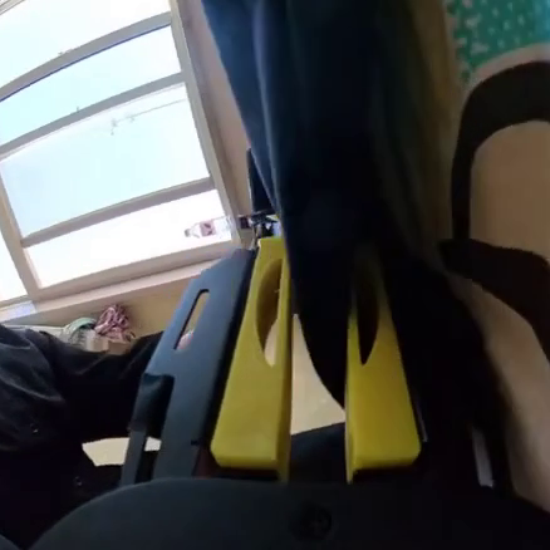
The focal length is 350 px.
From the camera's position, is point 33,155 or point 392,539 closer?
point 392,539

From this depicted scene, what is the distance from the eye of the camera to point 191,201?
1860 mm

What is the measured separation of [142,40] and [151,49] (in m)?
0.073

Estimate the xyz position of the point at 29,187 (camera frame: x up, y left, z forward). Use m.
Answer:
(0.492, 1.486, 1.805)

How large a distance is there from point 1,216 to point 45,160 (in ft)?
1.619

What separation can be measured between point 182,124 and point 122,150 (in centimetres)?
36.4

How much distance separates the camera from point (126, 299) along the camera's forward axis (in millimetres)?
1854

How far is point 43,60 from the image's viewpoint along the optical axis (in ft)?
5.038

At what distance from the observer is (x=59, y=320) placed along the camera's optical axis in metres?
1.889

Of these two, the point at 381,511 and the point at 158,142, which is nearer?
the point at 381,511

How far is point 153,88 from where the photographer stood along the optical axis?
161.3cm

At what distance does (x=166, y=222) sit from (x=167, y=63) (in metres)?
0.851

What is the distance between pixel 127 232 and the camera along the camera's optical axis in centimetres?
192.0

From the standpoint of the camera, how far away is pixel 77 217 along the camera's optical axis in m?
1.875

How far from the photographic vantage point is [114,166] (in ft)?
5.844

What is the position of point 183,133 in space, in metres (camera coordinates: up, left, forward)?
(0.728, 0.489, 1.729)

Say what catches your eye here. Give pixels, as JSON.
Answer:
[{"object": "window", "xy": [86, 138]}]
